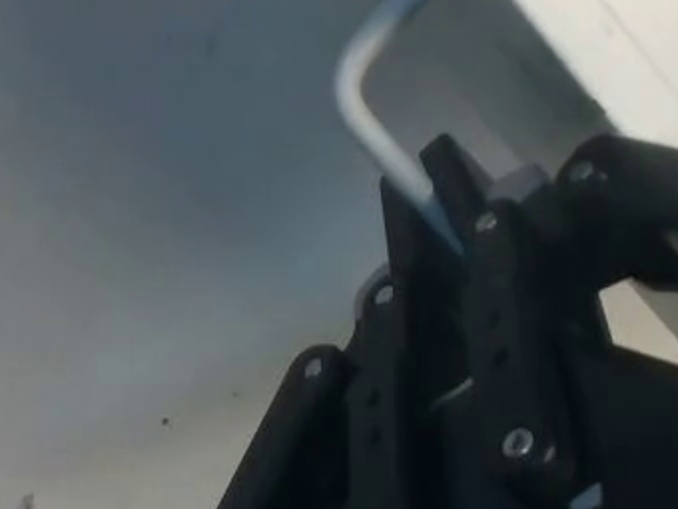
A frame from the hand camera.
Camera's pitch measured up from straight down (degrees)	19
